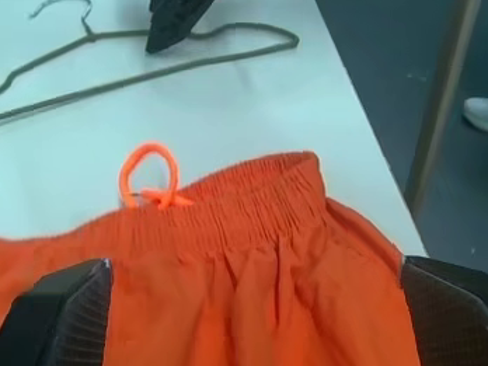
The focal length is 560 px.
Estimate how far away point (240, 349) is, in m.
0.195
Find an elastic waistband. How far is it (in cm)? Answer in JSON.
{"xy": [261, 199], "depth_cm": 24.1}
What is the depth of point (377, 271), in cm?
21.9
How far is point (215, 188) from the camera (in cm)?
25.6
